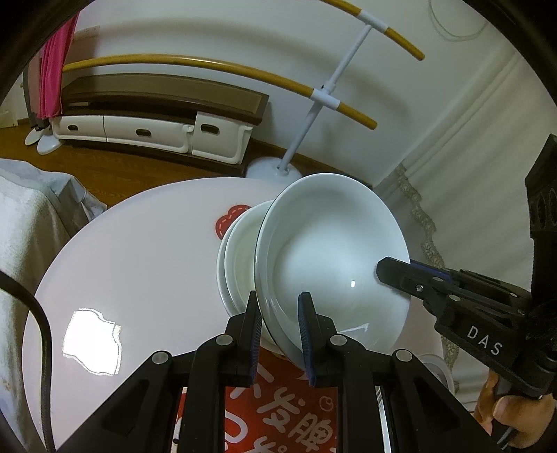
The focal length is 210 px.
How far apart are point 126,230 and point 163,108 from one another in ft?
3.021

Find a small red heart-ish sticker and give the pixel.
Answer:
(229, 219)

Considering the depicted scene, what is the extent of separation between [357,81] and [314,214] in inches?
45.79

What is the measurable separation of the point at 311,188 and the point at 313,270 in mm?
62

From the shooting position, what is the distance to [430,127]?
3.155 feet

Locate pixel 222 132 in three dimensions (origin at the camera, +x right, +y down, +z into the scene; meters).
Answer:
(-0.246, -0.502, 0.880)

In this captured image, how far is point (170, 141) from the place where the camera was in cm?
89.5

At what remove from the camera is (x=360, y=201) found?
0.475 feet

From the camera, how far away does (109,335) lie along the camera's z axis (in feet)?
0.429

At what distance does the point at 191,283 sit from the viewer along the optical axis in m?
0.181

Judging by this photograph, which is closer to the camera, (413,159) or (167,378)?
(167,378)

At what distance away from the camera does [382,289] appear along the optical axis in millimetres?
145

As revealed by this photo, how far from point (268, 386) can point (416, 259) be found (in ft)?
3.406

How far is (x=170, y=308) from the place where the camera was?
16.4 cm

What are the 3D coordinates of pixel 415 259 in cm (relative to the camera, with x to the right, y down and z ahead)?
(70.5, 8.5, 93.1)

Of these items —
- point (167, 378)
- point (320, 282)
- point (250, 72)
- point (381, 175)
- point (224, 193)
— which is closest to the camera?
point (167, 378)

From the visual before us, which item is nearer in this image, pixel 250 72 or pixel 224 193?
pixel 224 193

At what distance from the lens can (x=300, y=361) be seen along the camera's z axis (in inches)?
3.84
